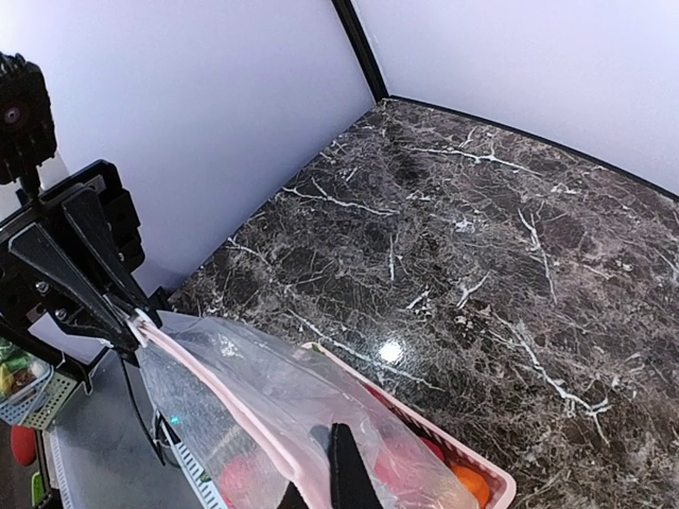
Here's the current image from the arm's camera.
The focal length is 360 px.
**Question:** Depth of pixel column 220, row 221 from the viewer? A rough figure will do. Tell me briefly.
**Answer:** Along the camera's viewing axis, pixel column 220, row 221 is 77 cm out.

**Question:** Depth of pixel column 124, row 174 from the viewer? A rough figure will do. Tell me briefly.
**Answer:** Along the camera's viewing axis, pixel column 124, row 174 is 59 cm out.

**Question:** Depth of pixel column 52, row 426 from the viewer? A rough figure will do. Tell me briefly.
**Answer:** Along the camera's viewing axis, pixel column 52, row 426 is 65 cm out.

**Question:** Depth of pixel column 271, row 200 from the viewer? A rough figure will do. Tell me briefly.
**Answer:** Along the camera's viewing axis, pixel column 271, row 200 is 77 cm out.

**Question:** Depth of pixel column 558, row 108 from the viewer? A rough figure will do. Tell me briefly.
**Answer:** Along the camera's viewing axis, pixel column 558, row 108 is 51 cm out.

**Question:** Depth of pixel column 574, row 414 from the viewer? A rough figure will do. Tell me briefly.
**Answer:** Along the camera's viewing axis, pixel column 574, row 414 is 33 cm out.

